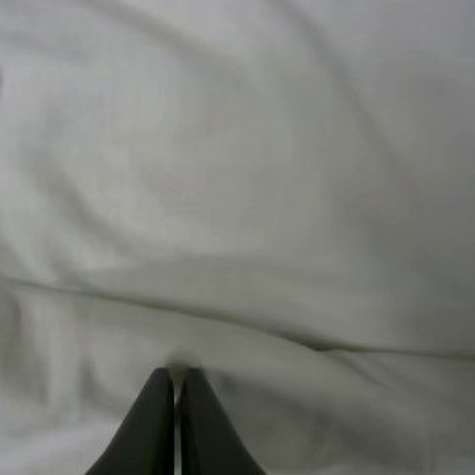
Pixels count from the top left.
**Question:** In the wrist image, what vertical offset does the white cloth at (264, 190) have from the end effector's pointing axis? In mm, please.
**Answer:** up: 30

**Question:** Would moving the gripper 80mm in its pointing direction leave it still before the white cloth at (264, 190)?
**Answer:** Nope

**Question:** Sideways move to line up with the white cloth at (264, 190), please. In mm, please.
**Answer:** right: 25

